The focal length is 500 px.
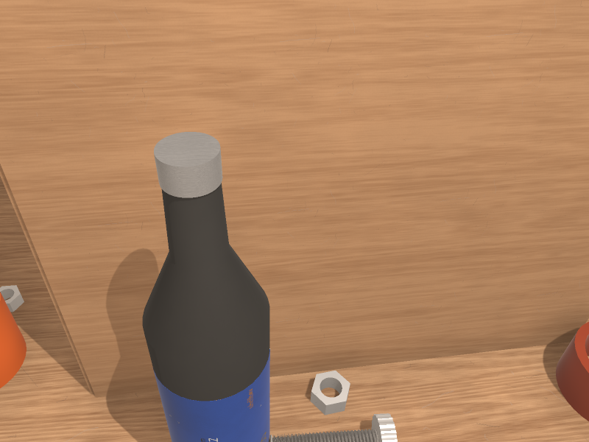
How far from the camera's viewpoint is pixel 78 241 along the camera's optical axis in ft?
1.125

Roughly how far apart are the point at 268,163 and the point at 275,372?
0.779ft

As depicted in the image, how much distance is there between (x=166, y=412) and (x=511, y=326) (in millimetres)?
335

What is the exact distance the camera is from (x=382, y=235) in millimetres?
383

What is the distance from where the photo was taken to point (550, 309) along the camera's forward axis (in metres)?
0.481

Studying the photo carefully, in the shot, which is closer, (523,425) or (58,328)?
(523,425)

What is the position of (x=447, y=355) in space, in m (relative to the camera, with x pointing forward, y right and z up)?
(0.506, 0.153, -0.135)

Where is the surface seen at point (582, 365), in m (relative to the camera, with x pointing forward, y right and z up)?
(0.448, 0.256, -0.128)

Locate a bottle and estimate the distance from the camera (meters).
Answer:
[205, 308], 0.266 meters

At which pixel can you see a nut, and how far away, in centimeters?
[325,401], 44.7 centimeters

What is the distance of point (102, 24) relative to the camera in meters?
0.256

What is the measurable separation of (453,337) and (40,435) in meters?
0.382

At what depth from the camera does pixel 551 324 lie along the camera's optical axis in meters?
0.499

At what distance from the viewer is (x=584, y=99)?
33.1cm

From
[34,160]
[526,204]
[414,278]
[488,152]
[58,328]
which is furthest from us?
[58,328]

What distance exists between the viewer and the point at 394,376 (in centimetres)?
48.8

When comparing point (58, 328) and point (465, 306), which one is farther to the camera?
point (58, 328)

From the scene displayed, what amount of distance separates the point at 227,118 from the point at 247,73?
1.19 inches

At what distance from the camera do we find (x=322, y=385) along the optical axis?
1.538ft
